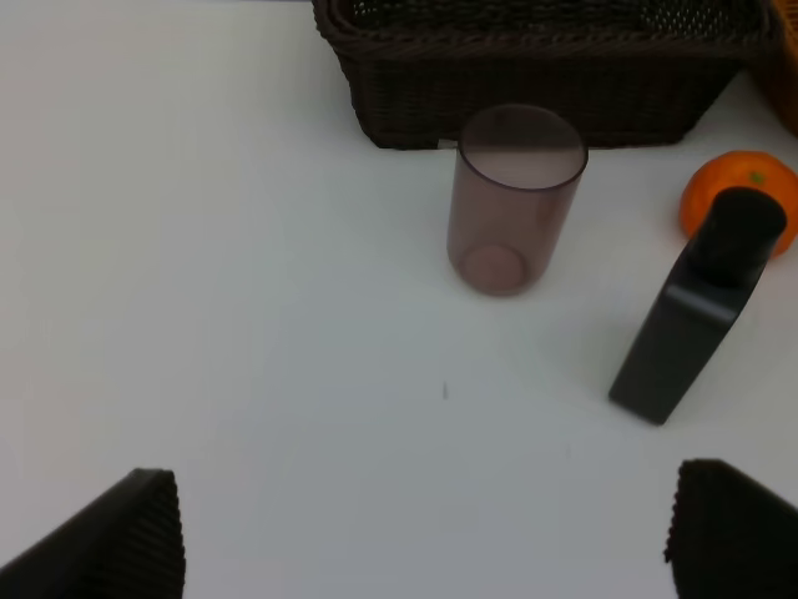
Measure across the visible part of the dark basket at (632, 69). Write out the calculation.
True size ≈ 24.0 cm
Edges: (346, 74), (733, 74)
Size in pixels = 733 - 346 = 387 px
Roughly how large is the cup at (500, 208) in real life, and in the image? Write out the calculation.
True size ≈ 11.1 cm
Edges: (471, 286), (539, 107)
Size in pixels = √((539 - 471)² + (286 - 107)²) = 191 px
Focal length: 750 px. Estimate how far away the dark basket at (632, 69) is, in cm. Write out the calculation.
Distance = focal length · true size / size in pixels = 750 · 24.0 / 387 = 46.5 cm
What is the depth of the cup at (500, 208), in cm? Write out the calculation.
Distance = focal length · true size / size in pixels = 750 · 11.1 / 191 = 43.6 cm
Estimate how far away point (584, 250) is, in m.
0.487
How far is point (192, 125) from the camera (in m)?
0.532
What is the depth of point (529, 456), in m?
0.399
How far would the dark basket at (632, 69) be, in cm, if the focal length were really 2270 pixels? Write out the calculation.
Distance = focal length · true size / size in pixels = 2270 · 24.0 / 387 = 140.8 cm
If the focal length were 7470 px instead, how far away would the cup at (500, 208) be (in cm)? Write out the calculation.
Distance = focal length · true size / size in pixels = 7470 · 11.1 / 191 = 434.1 cm
